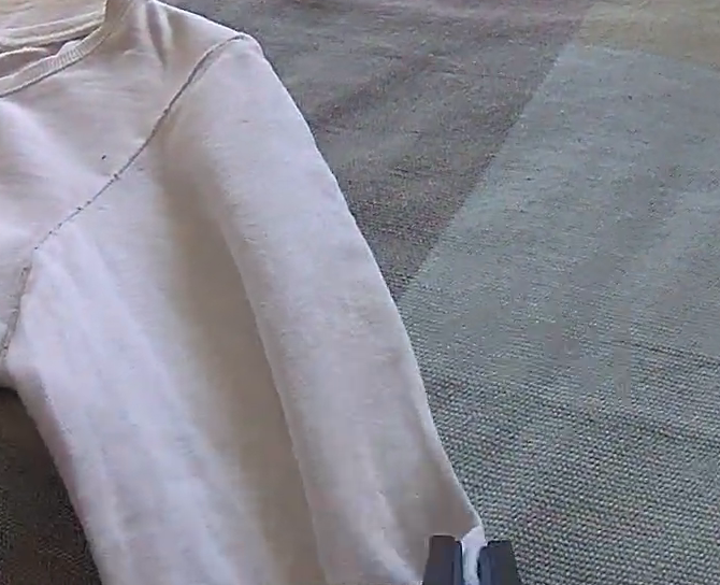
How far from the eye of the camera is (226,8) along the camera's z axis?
0.368 meters

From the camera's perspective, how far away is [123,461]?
163mm

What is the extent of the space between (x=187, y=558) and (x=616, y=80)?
0.229 meters

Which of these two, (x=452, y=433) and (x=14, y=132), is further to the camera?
(x=14, y=132)

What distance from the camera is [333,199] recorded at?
22.1cm

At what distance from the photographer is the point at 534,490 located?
0.168 metres

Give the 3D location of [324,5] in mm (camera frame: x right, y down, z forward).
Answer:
(-19, -132, 354)

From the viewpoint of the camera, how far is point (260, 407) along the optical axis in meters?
0.176

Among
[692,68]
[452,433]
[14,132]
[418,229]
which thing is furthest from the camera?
[14,132]

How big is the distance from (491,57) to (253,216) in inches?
5.58

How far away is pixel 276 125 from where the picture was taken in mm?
260

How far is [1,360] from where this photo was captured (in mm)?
208

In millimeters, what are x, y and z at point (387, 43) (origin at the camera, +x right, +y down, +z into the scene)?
(9, -103, 322)

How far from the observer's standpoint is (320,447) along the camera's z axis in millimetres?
160

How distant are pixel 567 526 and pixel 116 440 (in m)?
0.099

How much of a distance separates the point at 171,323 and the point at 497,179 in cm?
11.4

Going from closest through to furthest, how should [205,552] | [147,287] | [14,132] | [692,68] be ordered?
1. [205,552]
2. [147,287]
3. [692,68]
4. [14,132]

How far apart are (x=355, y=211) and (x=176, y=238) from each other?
5.5 centimetres

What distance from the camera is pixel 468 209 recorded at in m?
0.240

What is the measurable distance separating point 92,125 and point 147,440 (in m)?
0.182

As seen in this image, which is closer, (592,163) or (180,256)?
(180,256)

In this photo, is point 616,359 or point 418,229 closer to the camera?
point 616,359

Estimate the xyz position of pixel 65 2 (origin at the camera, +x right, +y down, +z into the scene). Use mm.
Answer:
(-175, -171, 426)
